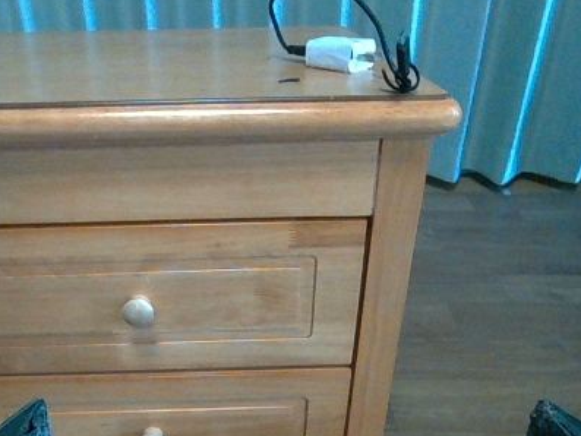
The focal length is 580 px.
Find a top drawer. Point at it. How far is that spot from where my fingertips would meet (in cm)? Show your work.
Where the fingertips would meet: at (276, 414), depth ≈ 10.0 cm
Top drawer: at (309, 180), depth ≈ 43.2 cm
Ahead = object depth - fingertip depth = 43.2 - 10.0 = 33.2 cm
Right of the fingertips ≈ 5.0 cm
Down from the fingertips ≈ -9.9 cm
Straight-line distance = √(ahead² + right² + down²) = √(33.2² + 5.0² + (-9.9)²) = 35.0 cm
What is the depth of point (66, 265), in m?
0.467
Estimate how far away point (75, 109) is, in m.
0.398
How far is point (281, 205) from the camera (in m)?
0.442
